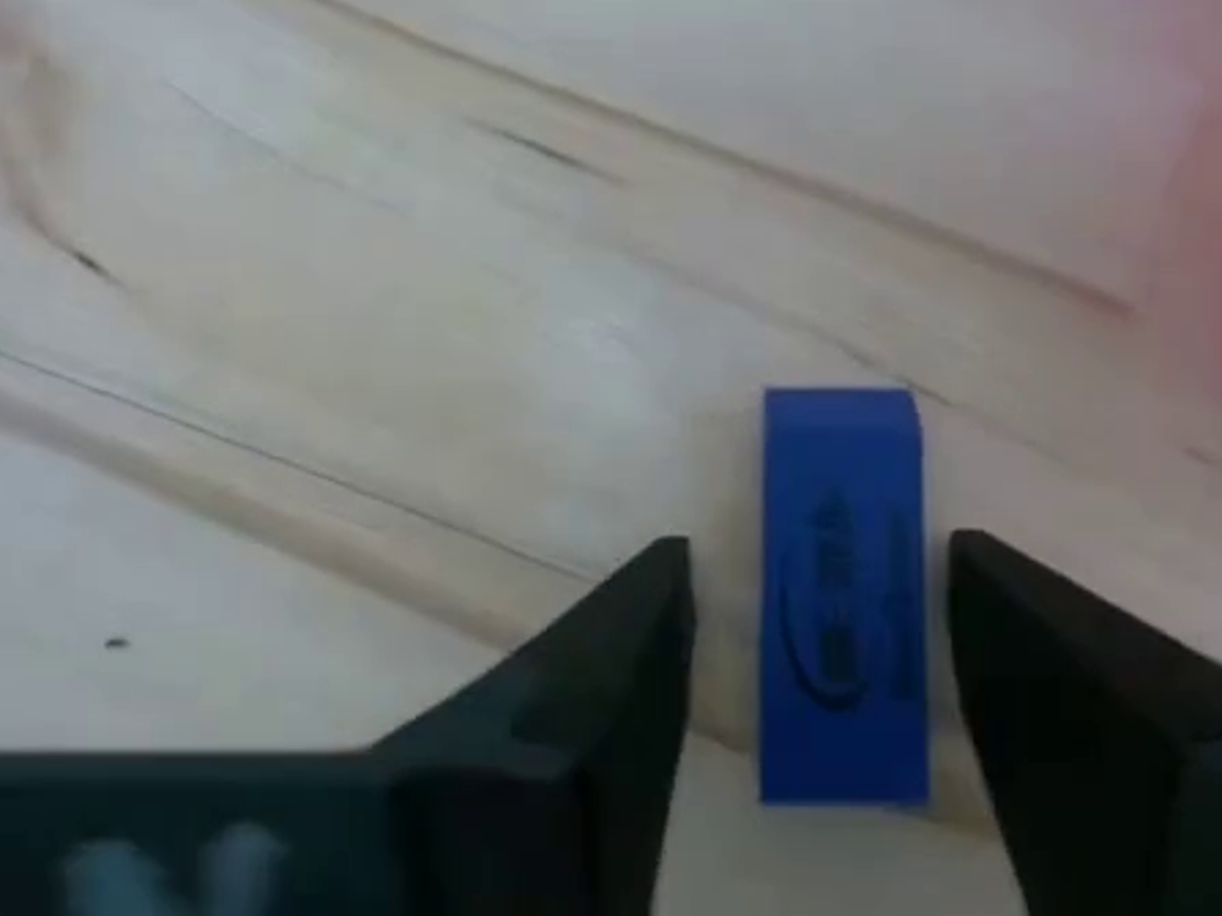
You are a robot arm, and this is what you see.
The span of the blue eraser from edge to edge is 0.019 m.
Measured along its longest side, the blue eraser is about 0.048 m.
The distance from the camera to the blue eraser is 0.103 m.
